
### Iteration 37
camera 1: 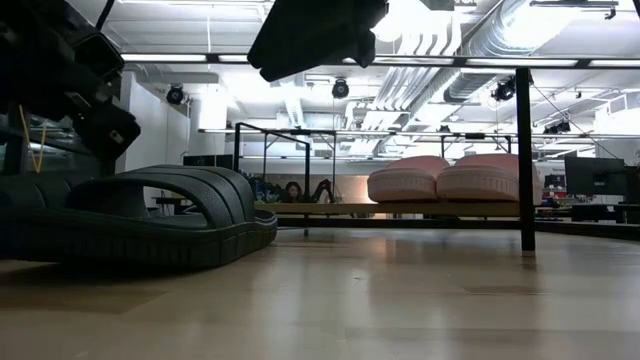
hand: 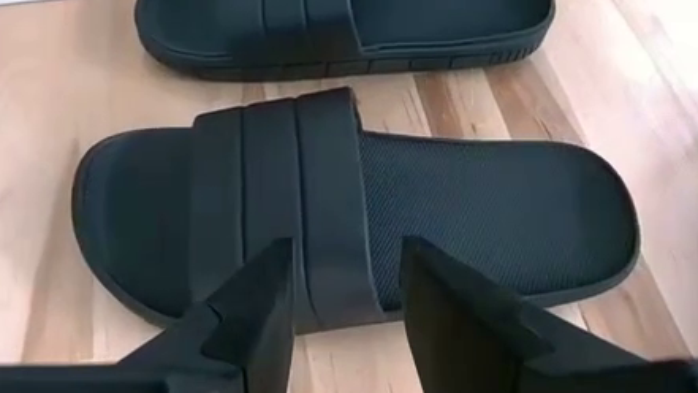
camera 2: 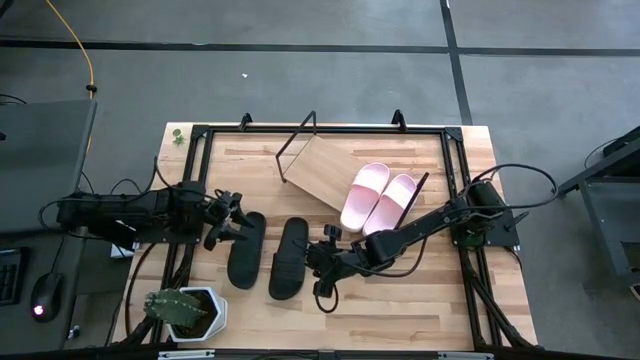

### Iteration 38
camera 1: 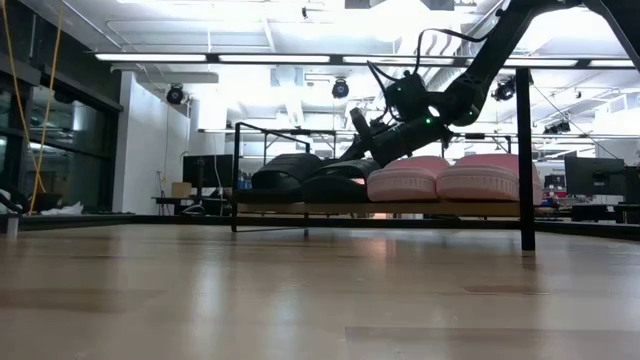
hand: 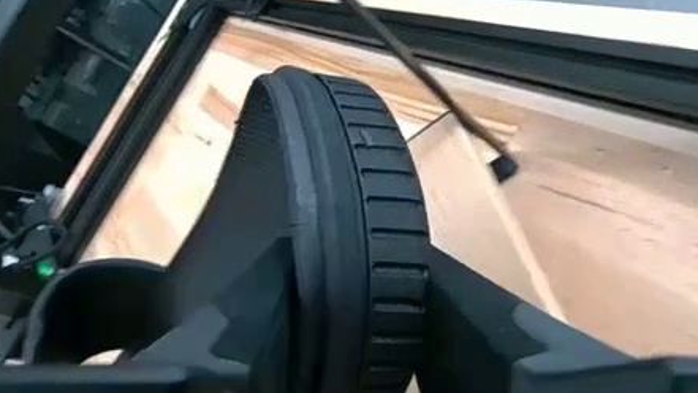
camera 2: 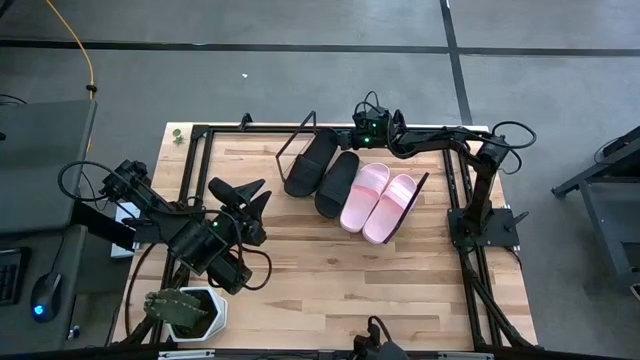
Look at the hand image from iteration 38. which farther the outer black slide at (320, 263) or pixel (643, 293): Pixel (643, 293)
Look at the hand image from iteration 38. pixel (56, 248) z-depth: 20.3 inches
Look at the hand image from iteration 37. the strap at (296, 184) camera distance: 7.8 inches
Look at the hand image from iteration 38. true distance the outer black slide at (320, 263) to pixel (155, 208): 15.8 inches
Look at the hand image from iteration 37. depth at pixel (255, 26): 10.1 inches
